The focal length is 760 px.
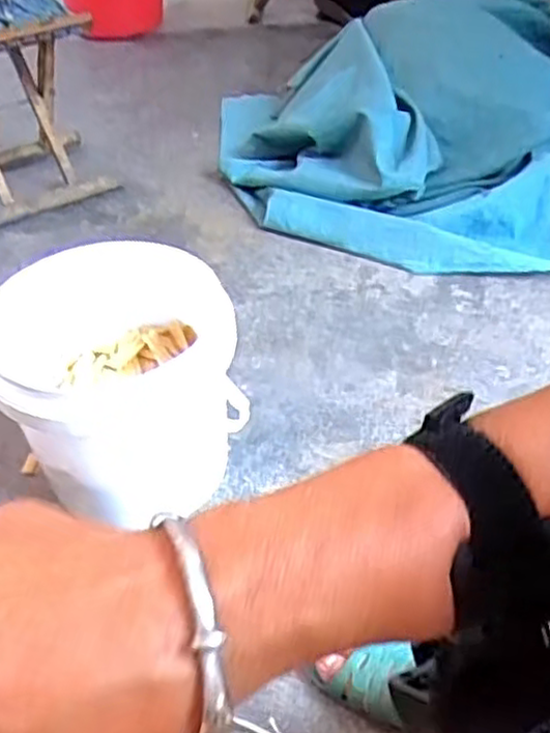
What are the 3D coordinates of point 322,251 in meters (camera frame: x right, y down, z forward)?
(0.075, -0.181, 1.215)

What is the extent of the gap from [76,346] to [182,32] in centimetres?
131.7

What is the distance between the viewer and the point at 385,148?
118.0 centimetres

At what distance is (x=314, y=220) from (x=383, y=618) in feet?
3.479

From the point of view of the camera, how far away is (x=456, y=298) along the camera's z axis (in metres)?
1.122

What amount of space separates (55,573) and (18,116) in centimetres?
144.0

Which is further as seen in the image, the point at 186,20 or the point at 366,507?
the point at 186,20

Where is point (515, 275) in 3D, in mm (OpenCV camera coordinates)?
(352, -133, 1133)

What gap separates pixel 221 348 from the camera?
0.833 meters

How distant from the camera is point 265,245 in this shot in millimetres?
1230

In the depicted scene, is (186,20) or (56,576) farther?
(186,20)

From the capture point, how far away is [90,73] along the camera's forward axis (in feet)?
5.529

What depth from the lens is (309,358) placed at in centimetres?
103.2

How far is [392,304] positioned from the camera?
111.8 cm

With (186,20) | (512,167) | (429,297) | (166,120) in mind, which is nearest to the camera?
(429,297)

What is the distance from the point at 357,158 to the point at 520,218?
0.265 meters

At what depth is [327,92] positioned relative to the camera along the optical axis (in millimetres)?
1265

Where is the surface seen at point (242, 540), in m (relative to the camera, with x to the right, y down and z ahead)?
(-0.009, 0.047, 0.202)

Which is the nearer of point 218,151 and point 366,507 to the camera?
point 366,507

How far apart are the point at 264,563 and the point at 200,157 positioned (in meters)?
1.348

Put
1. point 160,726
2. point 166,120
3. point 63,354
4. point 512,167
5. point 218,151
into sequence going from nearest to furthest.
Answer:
point 160,726 → point 63,354 → point 512,167 → point 218,151 → point 166,120

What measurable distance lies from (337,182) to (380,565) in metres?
1.078

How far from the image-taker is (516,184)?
1.171m
